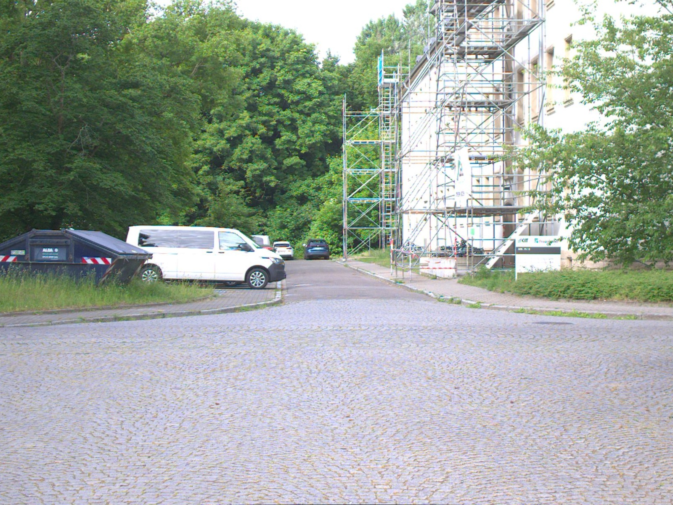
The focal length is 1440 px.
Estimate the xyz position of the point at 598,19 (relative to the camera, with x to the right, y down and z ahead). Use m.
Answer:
(6.67, -5.88, 36.62)

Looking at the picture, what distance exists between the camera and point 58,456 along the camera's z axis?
32.4 ft

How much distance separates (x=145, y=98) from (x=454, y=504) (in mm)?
53259

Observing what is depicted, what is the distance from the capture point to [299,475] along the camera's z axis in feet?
29.7

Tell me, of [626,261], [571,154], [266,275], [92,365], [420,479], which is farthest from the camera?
[266,275]

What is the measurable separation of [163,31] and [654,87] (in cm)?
3855

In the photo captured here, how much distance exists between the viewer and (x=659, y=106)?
109 ft

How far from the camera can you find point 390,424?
38.0ft

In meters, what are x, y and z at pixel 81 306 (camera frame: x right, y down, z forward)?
(-5.30, 1.11, 30.04)

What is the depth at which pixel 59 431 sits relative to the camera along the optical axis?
1114cm

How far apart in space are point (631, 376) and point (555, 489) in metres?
7.55

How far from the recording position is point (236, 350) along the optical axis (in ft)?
62.0

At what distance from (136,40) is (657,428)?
199 ft

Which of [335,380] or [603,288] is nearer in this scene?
[335,380]

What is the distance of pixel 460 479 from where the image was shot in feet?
29.6

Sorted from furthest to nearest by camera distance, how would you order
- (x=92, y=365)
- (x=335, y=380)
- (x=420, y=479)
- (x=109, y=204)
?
(x=109, y=204) → (x=92, y=365) → (x=335, y=380) → (x=420, y=479)

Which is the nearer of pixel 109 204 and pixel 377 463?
pixel 377 463

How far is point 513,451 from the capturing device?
33.4 ft

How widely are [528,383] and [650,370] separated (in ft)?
7.55

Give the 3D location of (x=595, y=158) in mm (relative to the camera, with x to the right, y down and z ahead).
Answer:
(6213, -2238, 34519)

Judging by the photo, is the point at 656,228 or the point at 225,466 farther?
the point at 656,228

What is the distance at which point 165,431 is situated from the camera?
11.1 meters

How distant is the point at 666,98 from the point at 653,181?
6.19 meters
